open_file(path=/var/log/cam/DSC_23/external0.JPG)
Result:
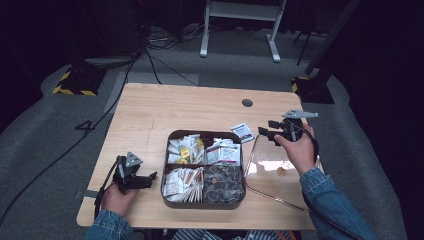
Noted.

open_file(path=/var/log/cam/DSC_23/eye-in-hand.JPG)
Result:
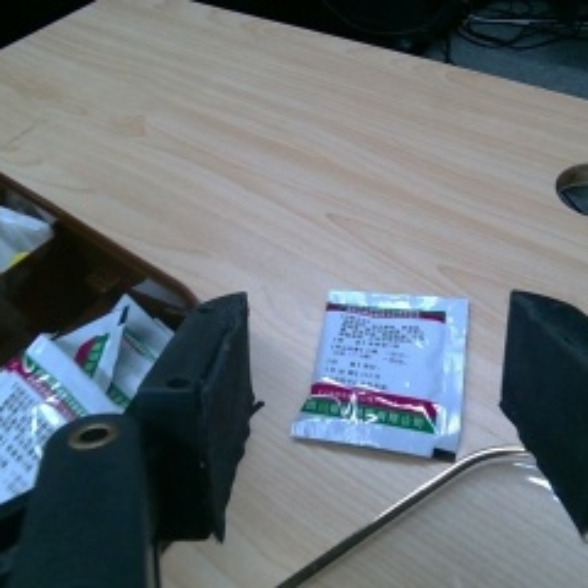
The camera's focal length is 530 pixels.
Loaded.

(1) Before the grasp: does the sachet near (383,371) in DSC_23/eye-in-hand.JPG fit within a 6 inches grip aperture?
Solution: yes
